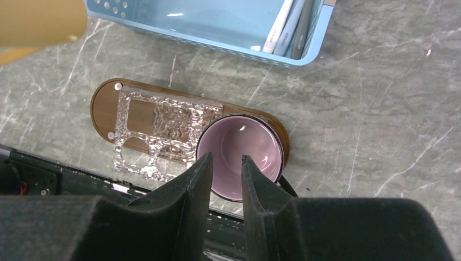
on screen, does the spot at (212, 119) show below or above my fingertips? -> Above.
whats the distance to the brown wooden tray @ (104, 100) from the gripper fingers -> 11.5 inches.
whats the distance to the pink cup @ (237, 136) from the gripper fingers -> 6.4 inches.
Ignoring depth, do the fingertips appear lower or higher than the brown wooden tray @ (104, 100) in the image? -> Lower.
